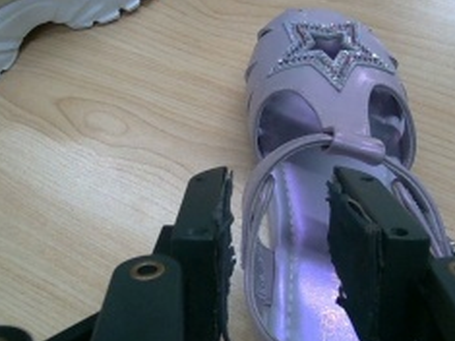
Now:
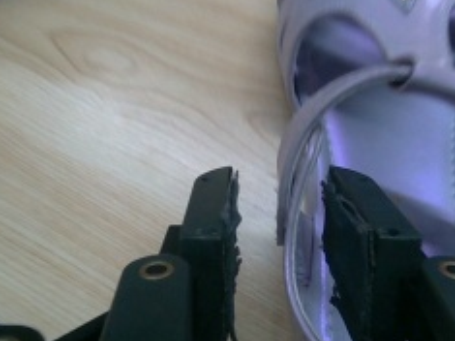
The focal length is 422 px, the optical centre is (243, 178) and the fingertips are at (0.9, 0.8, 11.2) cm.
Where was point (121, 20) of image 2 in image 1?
[116, 89]
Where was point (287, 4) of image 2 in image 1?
[252, 81]
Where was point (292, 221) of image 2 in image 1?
[250, 249]
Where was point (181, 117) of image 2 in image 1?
[166, 170]
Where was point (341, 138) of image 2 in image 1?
[286, 188]
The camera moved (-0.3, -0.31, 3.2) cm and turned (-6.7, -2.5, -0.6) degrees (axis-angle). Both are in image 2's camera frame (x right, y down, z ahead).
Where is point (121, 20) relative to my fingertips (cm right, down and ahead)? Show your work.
Same point in image 1: (116, 89)
Lens distortion: small, but the parallax is too slight for a reliable depth
Depth by eye ≈ 18.6 cm
Right of the camera = (x - centre x) * depth / focal length = (121 - 243) * 18.6 / 422 = -5.4 cm
Down from the camera = (y - centre y) * depth / focal length = (20 - 178) * 18.6 / 422 = -7.0 cm
Offset = (right, down, depth) - fingertips = (-5.4, -7.0, 18.6) - (0.9, 0.8, 11.2) = (-6.3, -7.8, 7.4) cm
Is that point where the fingertips would close? no
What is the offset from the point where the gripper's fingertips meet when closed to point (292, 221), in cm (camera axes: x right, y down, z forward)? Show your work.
Same point in image 1: (250, 249)
Lens distortion: small
With the camera's turn undone = (250, 249) rotated by (6.7, 2.5, 0.6) degrees = (268, 199)
Disparity in x = 268 - 292 = -24 px
Pixels from centre = 268 - 243 = 25 px
Depth = (focal length * move right - pixels from centre * move ahead) / disparity = (422 * (-0.3) - 25 * 3.2) / (-24) = (-126.6 - 80) / (-24) = -206.6 / (-24) = 8.6 cm
Right of the camera = (x - centre x) * depth / focal length = (292 - 243) * 8.6 / 422 = 1.0 cm
Down from the camera = (y - centre y) * depth / focal length = (221 - 178) * 8.6 / 422 = 0.9 cm
Offset = (right, down, depth) - fingertips = (1.0, 0.9, 8.6) - (0.9, 0.8, 11.2) = (0.1, 0.1, -2.6) cm
Is that point where the fingertips would close? maybe
